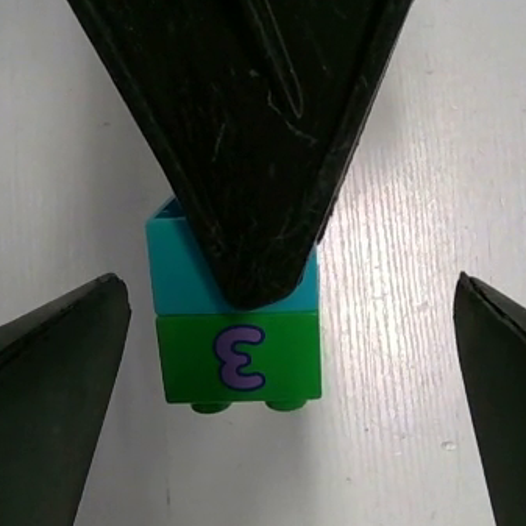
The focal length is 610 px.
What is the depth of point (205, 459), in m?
0.27
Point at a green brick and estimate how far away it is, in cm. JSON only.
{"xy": [219, 361], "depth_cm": 11.8}
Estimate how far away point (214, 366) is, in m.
0.12
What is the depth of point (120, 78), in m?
0.09
